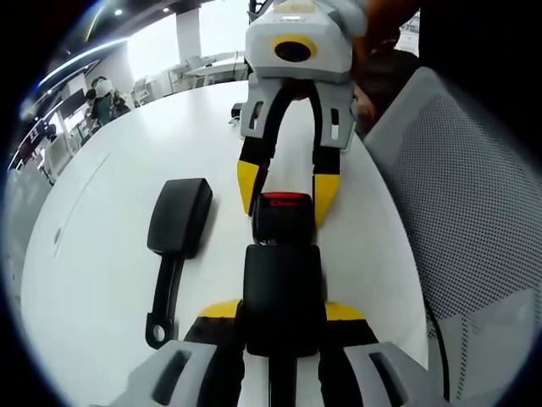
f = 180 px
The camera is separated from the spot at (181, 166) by 22 centimetres.
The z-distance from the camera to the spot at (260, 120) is 14 centimetres.
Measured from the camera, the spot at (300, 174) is 20 centimetres away.
